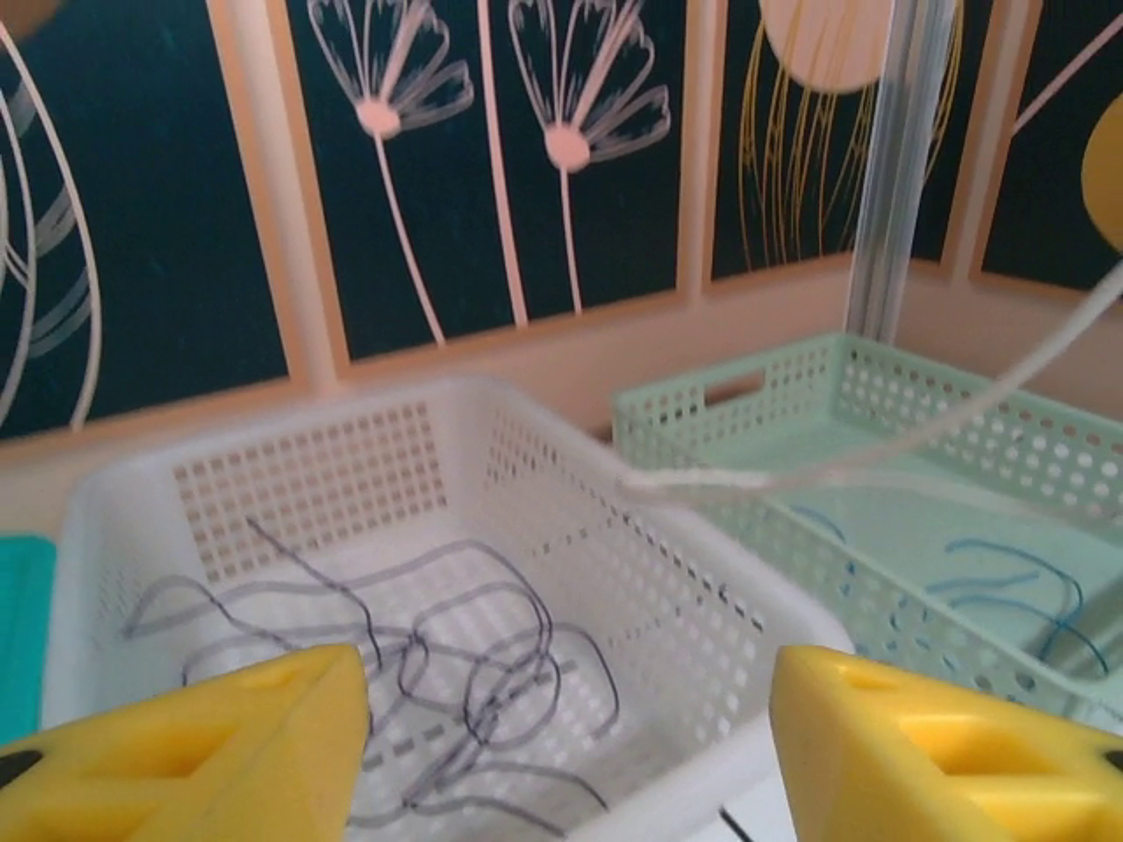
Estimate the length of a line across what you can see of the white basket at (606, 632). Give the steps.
True size ≈ 31.8 cm
Opposite edges: (55, 601), (832, 618)
Size in pixels = sqrt((832 - 55)^2 + (618 - 601)^2) = 777 px
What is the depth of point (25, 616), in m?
0.29
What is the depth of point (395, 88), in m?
0.46
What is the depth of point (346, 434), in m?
0.46
